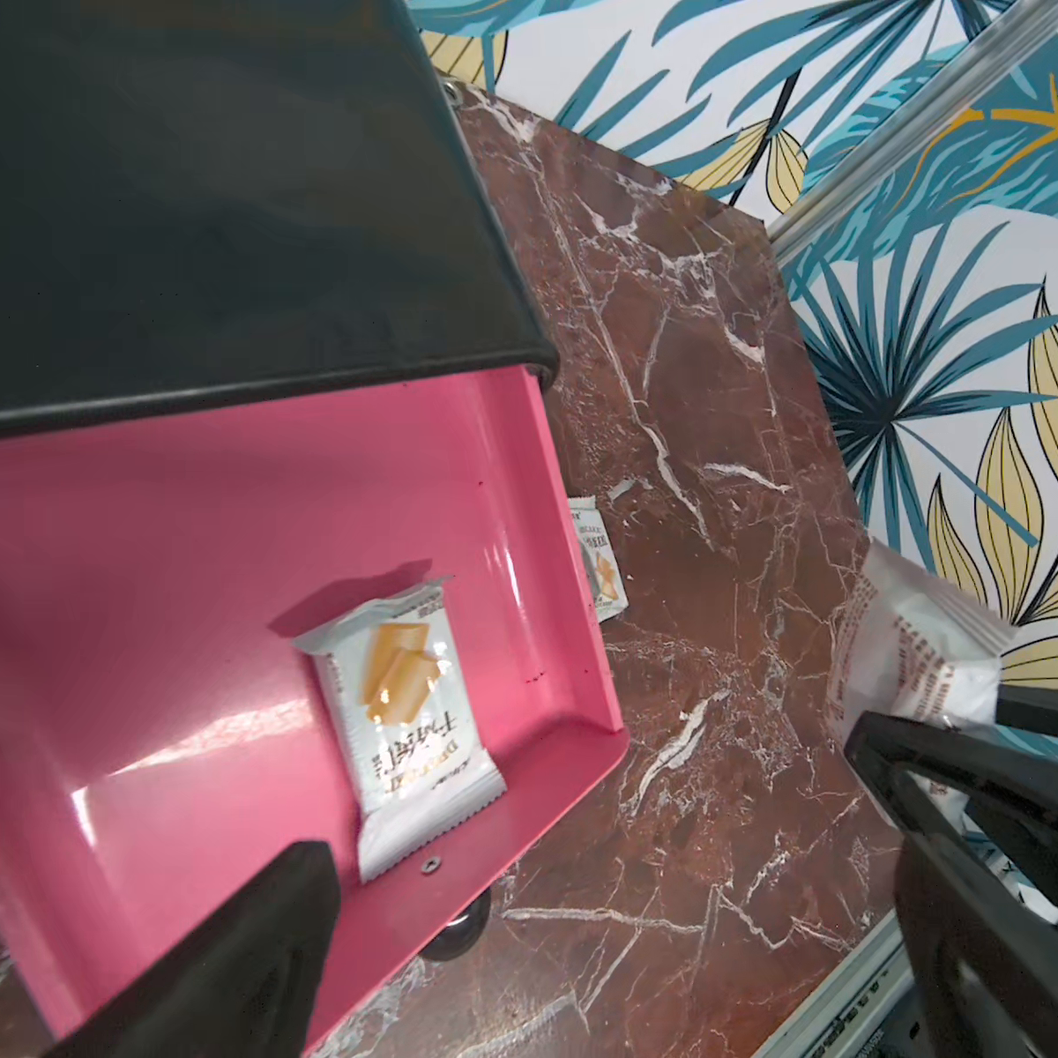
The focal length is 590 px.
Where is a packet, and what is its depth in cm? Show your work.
Position in the image: (419, 765)
Edge pixels: (365, 603), (434, 836)
Apparent span = sqrt((434 - 365)^2 + (836 - 603)^2) = 243 px
Physical span: about 8.3 cm
Depth = focal length * physical span / apparent span = 590 * 8.3 / 243 = 20.2 cm
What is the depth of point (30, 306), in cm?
11.6
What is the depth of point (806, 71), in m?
0.58
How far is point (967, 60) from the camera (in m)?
0.61
